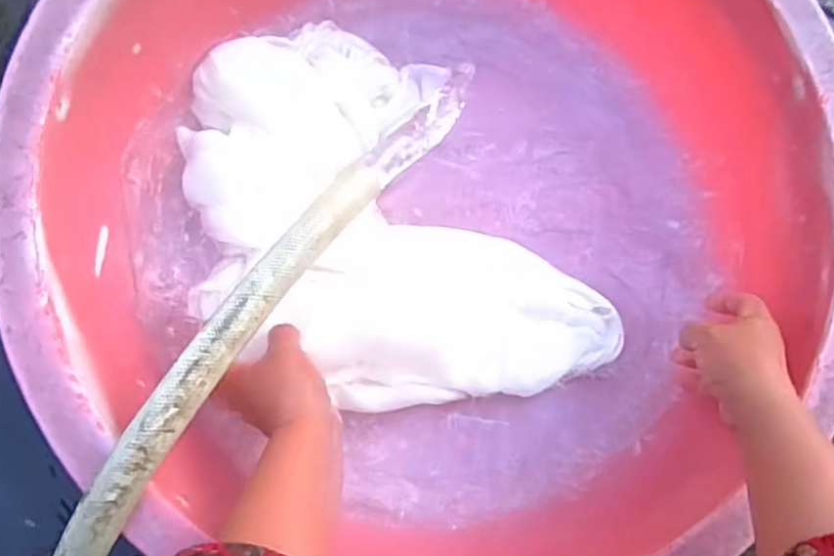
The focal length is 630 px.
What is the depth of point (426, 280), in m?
0.525
